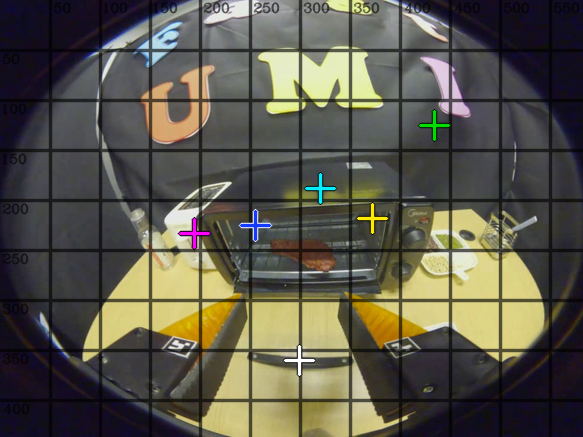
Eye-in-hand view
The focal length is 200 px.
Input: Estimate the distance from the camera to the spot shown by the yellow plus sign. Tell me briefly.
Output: Roughly 32.0 centimeters from the viewpoint.
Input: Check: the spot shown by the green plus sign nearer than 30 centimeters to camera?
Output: no
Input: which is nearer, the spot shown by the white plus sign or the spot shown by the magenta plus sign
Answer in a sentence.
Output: The spot shown by the white plus sign is closest.
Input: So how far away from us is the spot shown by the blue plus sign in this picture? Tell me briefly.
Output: Roughly 43.9 centimeters from the viewpoint.
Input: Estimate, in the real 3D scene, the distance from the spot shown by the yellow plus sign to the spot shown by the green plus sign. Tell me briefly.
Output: About 51.0 centimeters, straight-line.
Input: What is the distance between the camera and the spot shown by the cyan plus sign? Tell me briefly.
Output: 29.0 centimeters or so.
